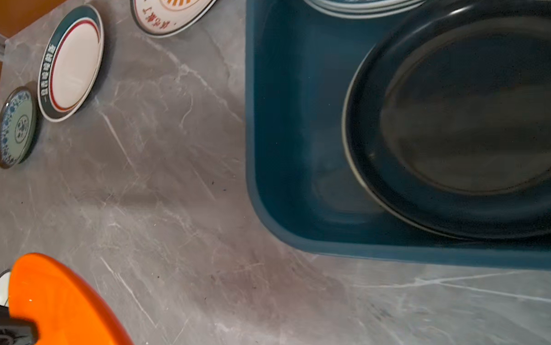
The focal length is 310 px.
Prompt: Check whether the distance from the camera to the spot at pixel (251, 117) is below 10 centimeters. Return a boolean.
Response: false

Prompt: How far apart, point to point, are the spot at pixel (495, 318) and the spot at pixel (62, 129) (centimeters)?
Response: 55.7

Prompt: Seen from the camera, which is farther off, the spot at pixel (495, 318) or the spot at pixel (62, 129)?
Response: spot at pixel (62, 129)

